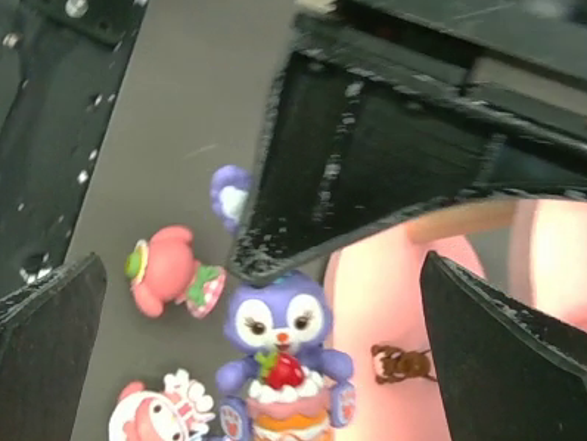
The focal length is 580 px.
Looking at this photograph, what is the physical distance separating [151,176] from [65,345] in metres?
0.293

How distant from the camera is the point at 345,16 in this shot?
14.9 cm

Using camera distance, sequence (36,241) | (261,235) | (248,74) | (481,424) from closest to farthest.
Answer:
1. (481,424)
2. (261,235)
3. (36,241)
4. (248,74)

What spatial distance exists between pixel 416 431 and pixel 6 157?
14.01 inches

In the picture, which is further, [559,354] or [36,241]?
[36,241]

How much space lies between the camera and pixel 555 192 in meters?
0.143

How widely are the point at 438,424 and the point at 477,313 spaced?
0.394 m

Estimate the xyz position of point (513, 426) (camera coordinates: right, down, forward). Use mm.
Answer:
(36, 34, 97)

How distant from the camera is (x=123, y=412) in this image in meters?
0.340

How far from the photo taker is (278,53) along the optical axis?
48.6cm

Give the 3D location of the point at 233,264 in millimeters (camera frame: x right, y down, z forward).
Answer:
(-20, 14, 189)

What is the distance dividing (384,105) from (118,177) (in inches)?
10.75

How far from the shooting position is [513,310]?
0.360 feet

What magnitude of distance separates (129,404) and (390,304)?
0.714ft

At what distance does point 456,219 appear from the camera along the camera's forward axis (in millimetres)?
446

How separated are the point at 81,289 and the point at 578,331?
4.02 inches

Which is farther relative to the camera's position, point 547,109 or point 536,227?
point 536,227

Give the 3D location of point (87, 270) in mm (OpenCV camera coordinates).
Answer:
(-48, 12, 135)

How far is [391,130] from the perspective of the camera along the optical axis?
16.0 cm

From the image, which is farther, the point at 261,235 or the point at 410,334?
the point at 410,334

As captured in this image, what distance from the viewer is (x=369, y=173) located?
0.542ft

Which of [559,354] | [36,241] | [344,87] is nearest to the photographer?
[559,354]

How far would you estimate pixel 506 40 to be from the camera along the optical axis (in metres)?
0.131
